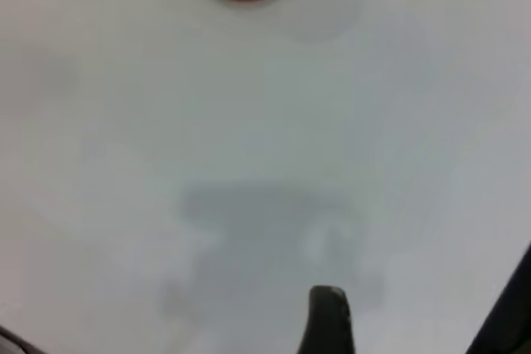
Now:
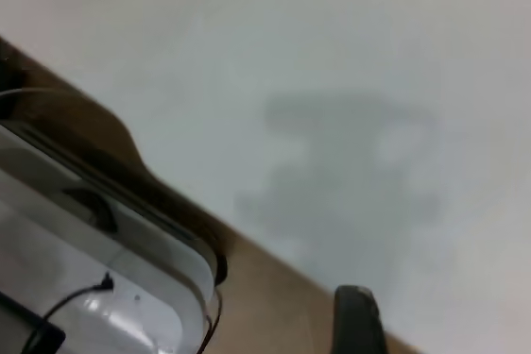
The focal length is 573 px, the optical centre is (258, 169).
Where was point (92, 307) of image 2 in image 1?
out of view
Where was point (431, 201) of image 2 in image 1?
[216, 259]
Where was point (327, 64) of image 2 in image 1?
[89, 107]
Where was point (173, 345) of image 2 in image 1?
out of view
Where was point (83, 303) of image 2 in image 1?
out of view
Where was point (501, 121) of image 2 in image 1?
[284, 168]
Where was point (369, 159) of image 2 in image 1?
[144, 213]
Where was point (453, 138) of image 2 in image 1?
[236, 187]
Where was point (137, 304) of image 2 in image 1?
out of view
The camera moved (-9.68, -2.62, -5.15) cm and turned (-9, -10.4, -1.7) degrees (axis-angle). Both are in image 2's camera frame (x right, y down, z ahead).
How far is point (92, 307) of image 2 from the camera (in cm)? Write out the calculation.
Same point in image 1: out of view, so can't triangulate
Depth ≈ 94.0 cm
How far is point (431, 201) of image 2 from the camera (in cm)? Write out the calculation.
Same point in image 1: (216, 259)
Lens distortion: small
Corrected for the turn = (216, 259) rotated by (9, 10.4, 1.7) degrees = (319, 168)
Disparity in x = 319 − 431 = -112 px
Pixels from centre = 319 − 258 = 61 px
Depth = (focal length × move right − pixels from centre × move ahead) / disparity = (573 × (-9.68) − 61 × (-5.15)) / (-112) = (-5546.64 − (-314.15)) / (-112) = -5232.49 / (-112) = 46.7 cm
